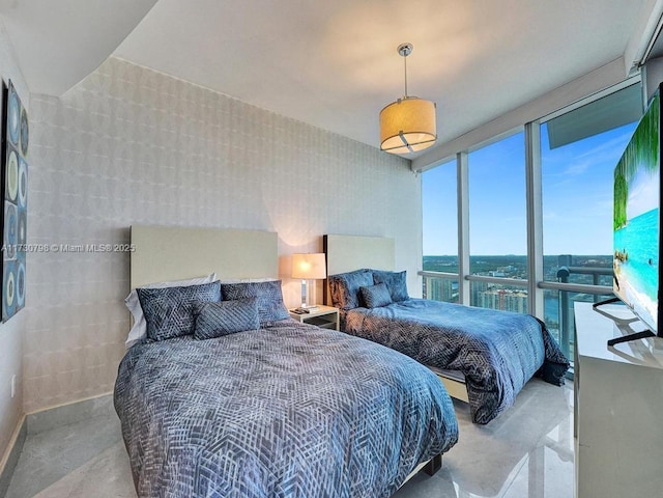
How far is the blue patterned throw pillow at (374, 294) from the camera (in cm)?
356.1
